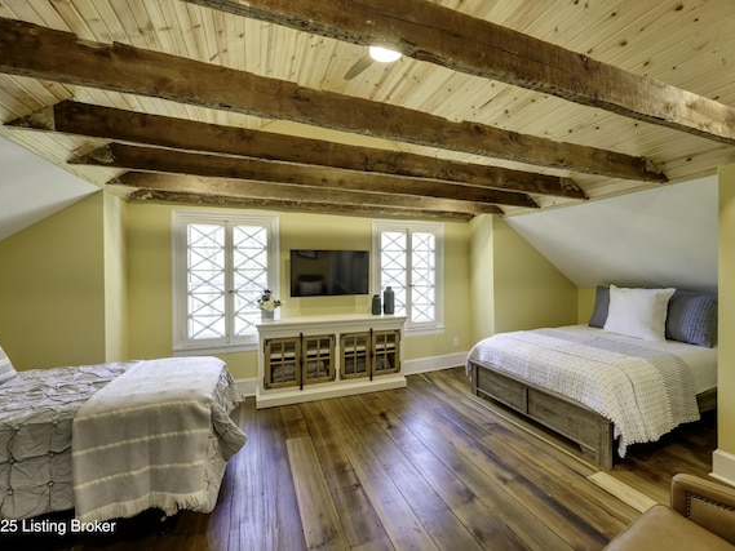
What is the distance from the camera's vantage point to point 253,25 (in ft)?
5.68

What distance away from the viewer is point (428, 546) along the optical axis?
5.18 ft

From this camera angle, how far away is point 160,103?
211 cm

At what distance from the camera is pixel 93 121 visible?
68.7 inches

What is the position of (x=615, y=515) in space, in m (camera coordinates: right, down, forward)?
(1.41, 1.35, 1.71)

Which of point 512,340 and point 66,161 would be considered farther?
point 512,340

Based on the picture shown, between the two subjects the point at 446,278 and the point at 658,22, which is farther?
the point at 446,278

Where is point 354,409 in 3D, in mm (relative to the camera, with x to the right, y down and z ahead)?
(-115, 1351, 3190)

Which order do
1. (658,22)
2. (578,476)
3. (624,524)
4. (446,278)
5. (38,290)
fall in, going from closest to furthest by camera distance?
(658,22)
(624,524)
(578,476)
(38,290)
(446,278)

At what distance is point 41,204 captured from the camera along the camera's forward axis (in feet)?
8.33

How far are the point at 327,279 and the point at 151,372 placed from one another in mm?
2004

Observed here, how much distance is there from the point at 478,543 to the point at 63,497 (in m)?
2.10

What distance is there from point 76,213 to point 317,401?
2.75 m

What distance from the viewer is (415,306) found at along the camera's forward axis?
4313 millimetres

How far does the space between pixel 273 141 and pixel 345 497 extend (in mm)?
2269

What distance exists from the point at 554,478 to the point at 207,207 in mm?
3947

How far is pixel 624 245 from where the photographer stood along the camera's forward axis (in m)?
3.22

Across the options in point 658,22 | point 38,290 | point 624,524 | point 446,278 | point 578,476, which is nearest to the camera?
point 658,22

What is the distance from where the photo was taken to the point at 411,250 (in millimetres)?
4288

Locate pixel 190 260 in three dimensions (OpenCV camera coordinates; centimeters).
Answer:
(-191, -17, 355)

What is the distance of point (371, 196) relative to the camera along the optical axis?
337 centimetres

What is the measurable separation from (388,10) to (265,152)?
1259 mm

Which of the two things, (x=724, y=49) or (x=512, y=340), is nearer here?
(x=724, y=49)
